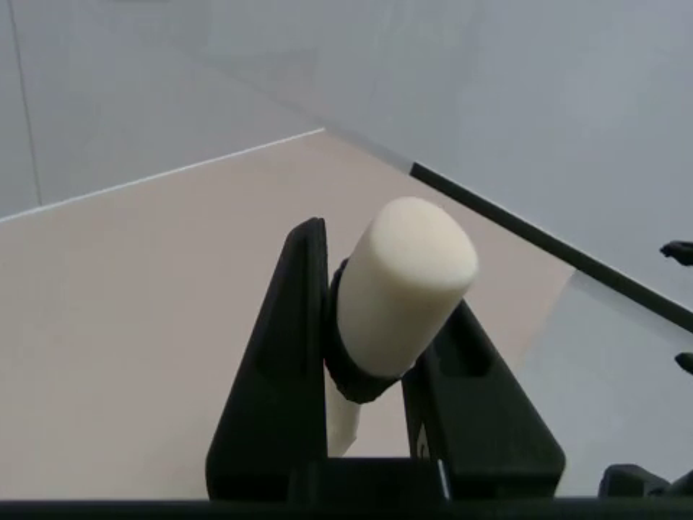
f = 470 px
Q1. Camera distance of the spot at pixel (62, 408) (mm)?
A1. The range from the camera to the spot at pixel (62, 408) is 372 mm.

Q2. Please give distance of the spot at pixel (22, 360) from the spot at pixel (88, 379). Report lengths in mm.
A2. As the crow flies, the spot at pixel (22, 360) to the spot at pixel (88, 379) is 58 mm.

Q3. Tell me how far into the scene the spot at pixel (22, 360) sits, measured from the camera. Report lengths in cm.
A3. From the lens, the spot at pixel (22, 360) is about 38.7 cm away.

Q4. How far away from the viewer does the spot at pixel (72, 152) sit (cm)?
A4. From the viewpoint of this photo, the spot at pixel (72, 152) is 51.2 cm away.

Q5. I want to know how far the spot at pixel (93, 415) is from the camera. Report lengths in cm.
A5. Looking through the camera, the spot at pixel (93, 415) is about 37.5 cm away.

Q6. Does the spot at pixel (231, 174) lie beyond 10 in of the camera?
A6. yes

